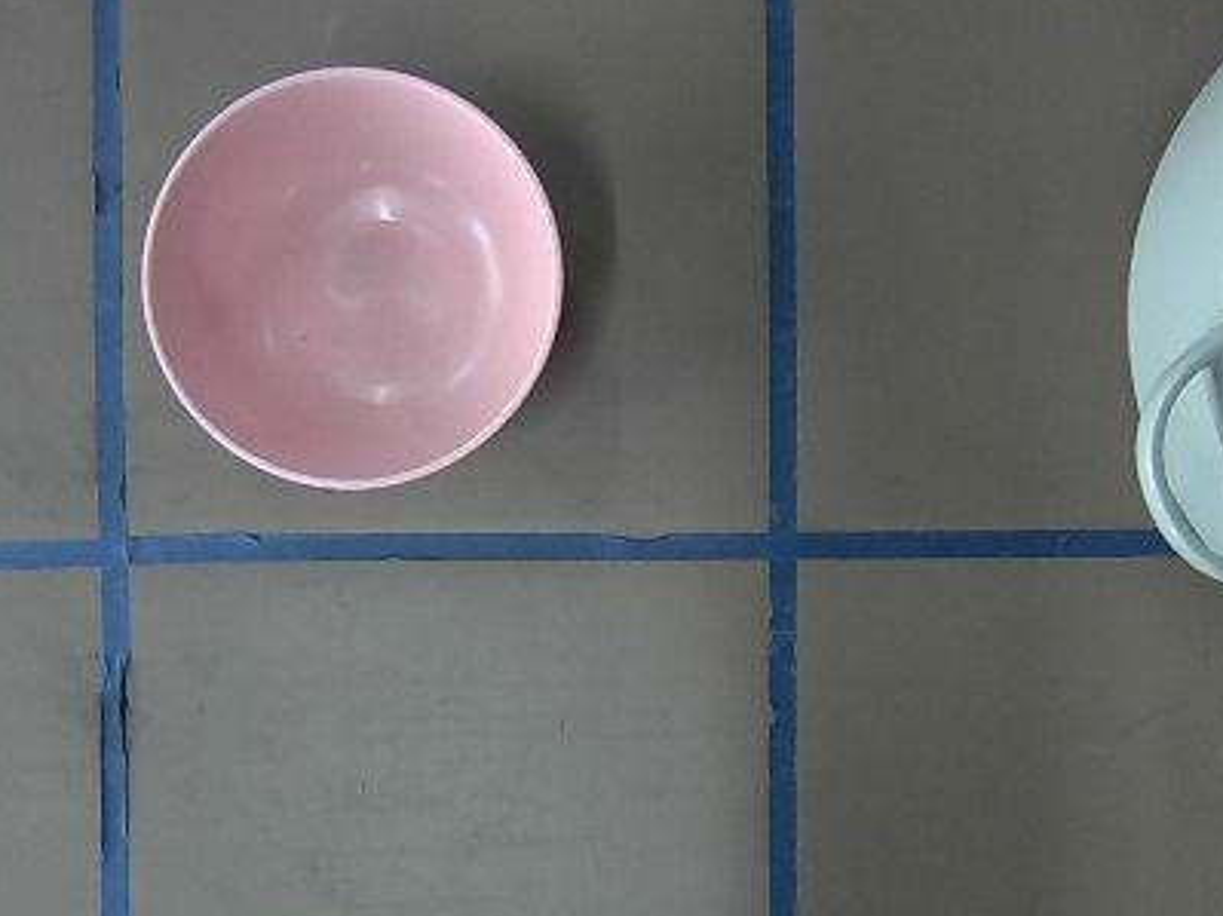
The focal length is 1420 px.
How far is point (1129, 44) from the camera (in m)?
0.499
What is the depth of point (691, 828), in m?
0.507
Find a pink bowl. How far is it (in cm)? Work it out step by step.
Position in the image: (354, 249)
Endpoints: (350, 68), (350, 488)
Span in pixels = 488 - 68 = 420 px
Physical span: about 13.4 cm
Distance = focal length * physical span / span in pixels = 1420 * 13.4 / 420 = 45.3 cm
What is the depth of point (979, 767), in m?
0.503
